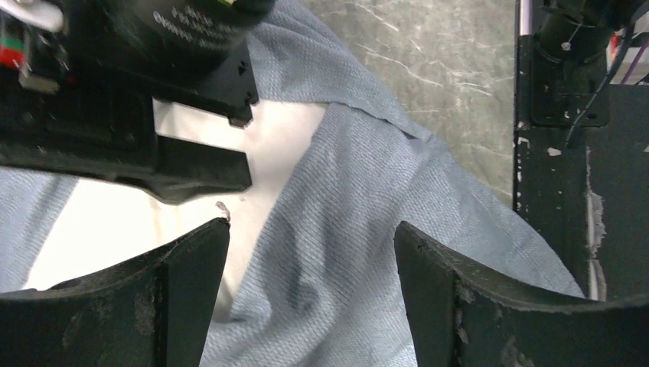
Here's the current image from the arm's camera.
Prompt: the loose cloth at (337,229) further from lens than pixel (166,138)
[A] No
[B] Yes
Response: B

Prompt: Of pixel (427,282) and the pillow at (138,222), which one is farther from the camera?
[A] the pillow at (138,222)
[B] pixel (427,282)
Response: A

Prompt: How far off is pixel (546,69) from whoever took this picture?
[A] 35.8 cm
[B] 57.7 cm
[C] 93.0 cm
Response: A

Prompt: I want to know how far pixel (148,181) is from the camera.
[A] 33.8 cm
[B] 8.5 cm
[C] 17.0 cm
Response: C

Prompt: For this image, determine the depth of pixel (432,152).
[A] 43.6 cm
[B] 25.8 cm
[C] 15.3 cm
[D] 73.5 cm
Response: B

